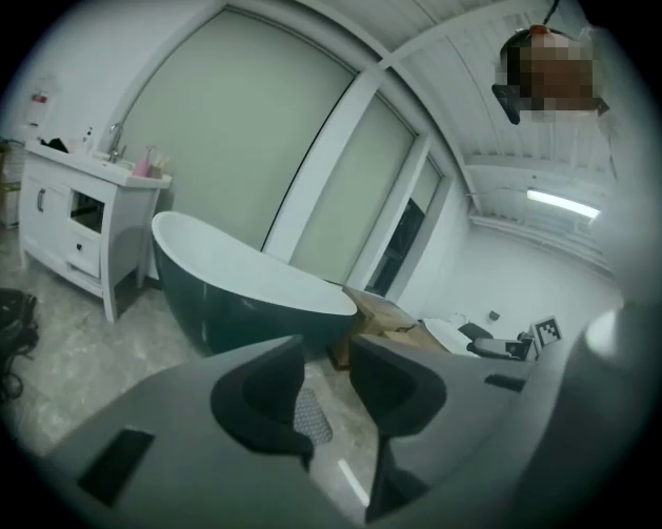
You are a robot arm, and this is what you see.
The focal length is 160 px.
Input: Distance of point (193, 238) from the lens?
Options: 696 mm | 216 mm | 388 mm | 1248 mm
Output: 696 mm
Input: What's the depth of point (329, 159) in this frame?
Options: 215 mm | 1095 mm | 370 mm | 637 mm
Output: 1095 mm
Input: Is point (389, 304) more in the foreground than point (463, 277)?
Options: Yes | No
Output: Yes
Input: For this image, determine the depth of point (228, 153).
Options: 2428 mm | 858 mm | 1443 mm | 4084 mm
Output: 858 mm
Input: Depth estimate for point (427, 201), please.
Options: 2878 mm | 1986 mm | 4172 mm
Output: 1986 mm
